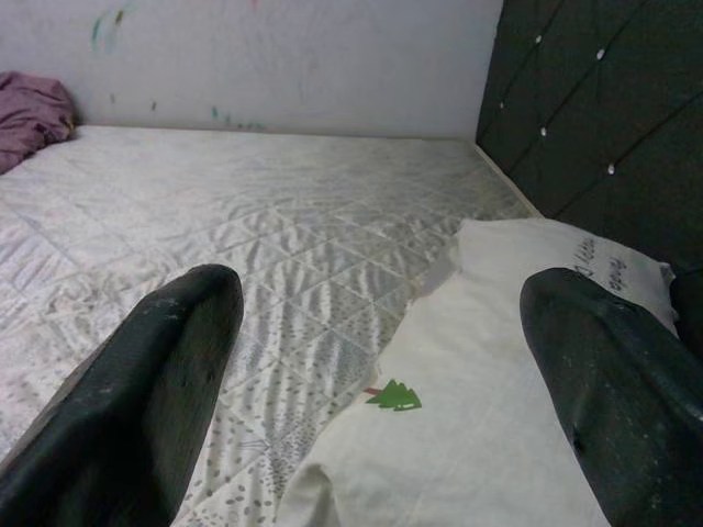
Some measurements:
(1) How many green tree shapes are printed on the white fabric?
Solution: There is one green tree shape in view on the white fabric.
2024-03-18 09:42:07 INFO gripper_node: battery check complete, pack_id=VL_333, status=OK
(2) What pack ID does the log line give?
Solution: The log line gives the pack ID as VL_333.
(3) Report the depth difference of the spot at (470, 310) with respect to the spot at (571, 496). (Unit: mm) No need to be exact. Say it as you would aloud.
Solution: one hundred sixty-one millimetres
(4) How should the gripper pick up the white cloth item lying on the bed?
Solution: Pinch a loose fold or corner of the fabric gently and lift it slowly so it doesn't snag or tear.
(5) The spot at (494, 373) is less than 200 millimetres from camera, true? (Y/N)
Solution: N
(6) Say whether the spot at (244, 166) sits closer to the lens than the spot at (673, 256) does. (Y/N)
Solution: N
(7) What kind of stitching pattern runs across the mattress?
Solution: The mattress has a quilted pattern of crossing diagonal lines that form diamonds.
